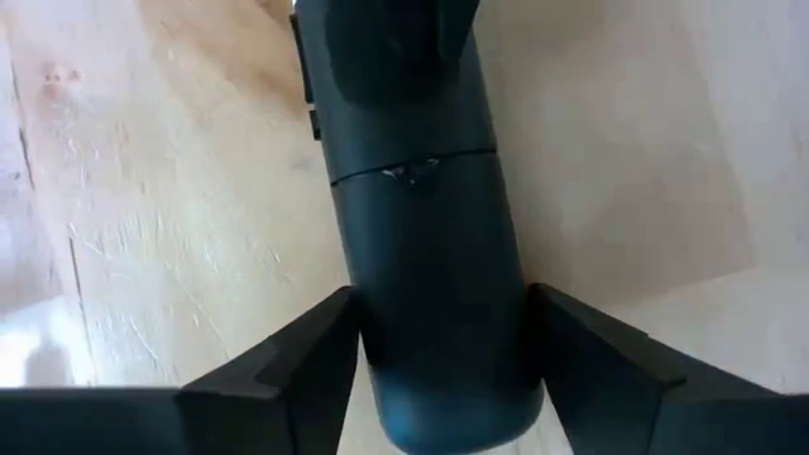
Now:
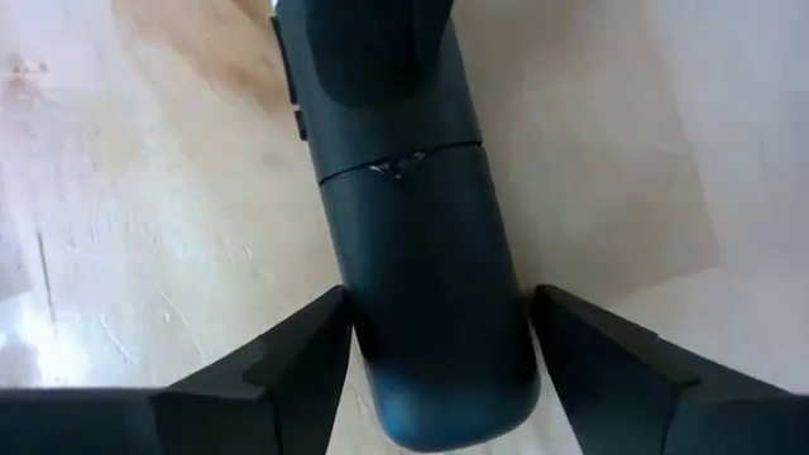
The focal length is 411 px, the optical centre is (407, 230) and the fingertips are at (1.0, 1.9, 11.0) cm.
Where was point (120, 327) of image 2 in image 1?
[150, 331]
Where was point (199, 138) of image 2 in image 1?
[225, 141]
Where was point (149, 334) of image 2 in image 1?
[178, 337]
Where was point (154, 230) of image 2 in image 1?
[183, 234]
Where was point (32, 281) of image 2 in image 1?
[63, 285]
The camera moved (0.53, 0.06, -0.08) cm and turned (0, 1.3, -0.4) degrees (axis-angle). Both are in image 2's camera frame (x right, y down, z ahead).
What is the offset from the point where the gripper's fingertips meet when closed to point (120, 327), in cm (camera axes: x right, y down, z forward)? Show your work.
Same point in image 1: (150, 331)
Lens distortion: small
Without the rotation = (150, 331) rotated by (0, -1.3, 0.4) degrees = (136, 331)
Disparity in x = 136 - 120 = 16 px
Pixels from centre = 136 - 407 = -271 px
Depth = (focal length * move right - pixels from centre * move ahead) / disparity = (411 * 0.53 - (-271) * (-0.08)) / 16 = (217.83 - 21.68) / 16 = 196.15 / 16 = 12.3 cm
Right of the camera = (x - centre x) * depth / focal length = (120 - 407) * 12.3 / 411 = -8.6 cm
Down from the camera = (y - centre y) * depth / focal length = (327 - 230) * 12.3 / 411 = 2.9 cm
From the fingertips = (right, down, depth) - fingertips = (-8.6, 2.9, 12.3) - (1.0, 1.9, 11.0) = (-9.6, 1.0, 1.3) cm
Is that point where the fingertips would close? no
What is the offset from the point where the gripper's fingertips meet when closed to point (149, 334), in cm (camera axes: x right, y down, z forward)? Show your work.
Same point in image 1: (178, 337)
Lens distortion: small
Without the rotation = (178, 337) rotated by (0, -1.3, 0.4) degrees = (165, 337)
Disparity in x = 165 - 149 = 16 px
Pixels from centre = 165 - 407 = -242 px
Depth = (focal length * move right - pixels from centre * move ahead) / disparity = (411 * 0.53 - (-242) * (-0.08)) / 16 = (217.83 - 19.36) / 16 = 198.47 / 16 = 12.4 cm
Right of the camera = (x - centre x) * depth / focal length = (149 - 407) * 12.4 / 411 = -7.8 cm
Down from the camera = (y - centre y) * depth / focal length = (334 - 230) * 12.4 / 411 = 3.1 cm
From the fingertips = (right, down, depth) - fingertips = (-7.8, 3.1, 12.4) - (1.0, 1.9, 11.0) = (-8.8, 1.2, 1.4) cm
Is that point where the fingertips would close? no
